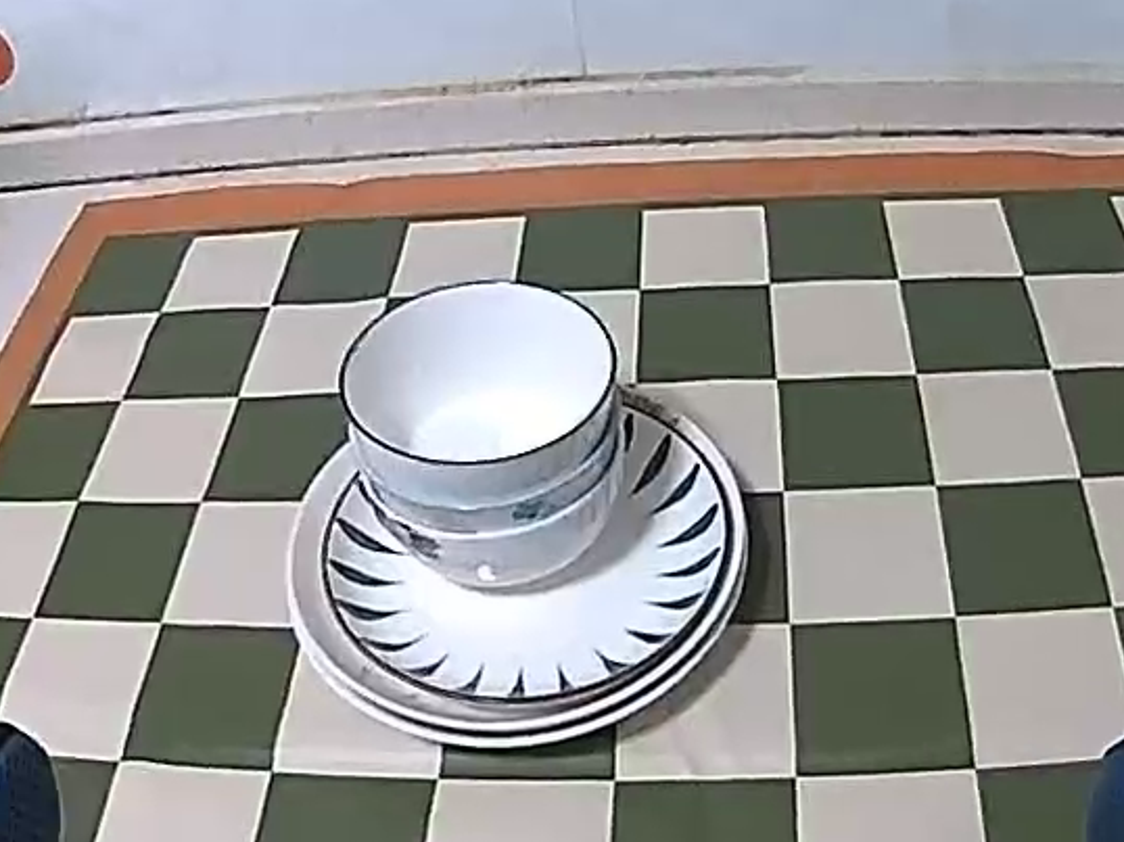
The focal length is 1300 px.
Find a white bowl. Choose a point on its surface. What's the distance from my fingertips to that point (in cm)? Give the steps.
Where the fingertips would meet: at (582, 725), depth: about 12.9 cm
White bowl: at (477, 389), depth: about 56.0 cm
Ahead = object depth - fingertip depth = 56.0 - 12.9 = 43.1 cm
Right of the fingertips: about -4.2 cm
Down from the fingertips: about -2.7 cm
Total distance = sqrt(ahead^2 + right^2 + down^2) = sqrt(43.1^2 + (-4.2)^2 + (-2.7)^2) = 43.4 cm
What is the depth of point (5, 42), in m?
0.849
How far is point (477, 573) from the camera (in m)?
0.533
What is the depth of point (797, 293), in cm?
72.5
